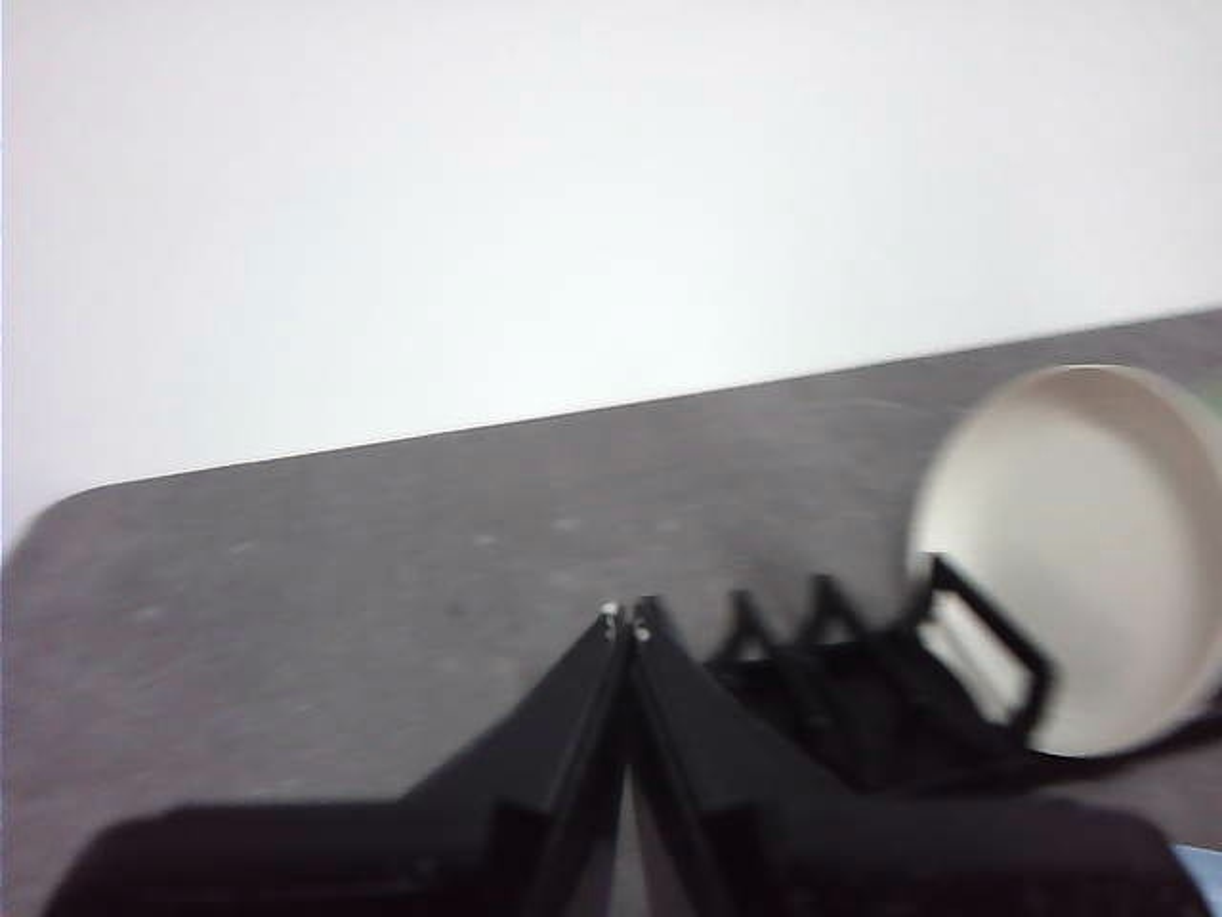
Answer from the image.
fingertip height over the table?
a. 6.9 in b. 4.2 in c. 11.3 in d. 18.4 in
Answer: c. 11.3 in
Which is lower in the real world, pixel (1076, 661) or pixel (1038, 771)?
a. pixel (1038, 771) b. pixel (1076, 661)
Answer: a. pixel (1038, 771)
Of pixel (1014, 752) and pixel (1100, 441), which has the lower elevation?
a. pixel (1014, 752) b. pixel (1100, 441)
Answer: a. pixel (1014, 752)
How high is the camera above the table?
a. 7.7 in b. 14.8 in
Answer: b. 14.8 in
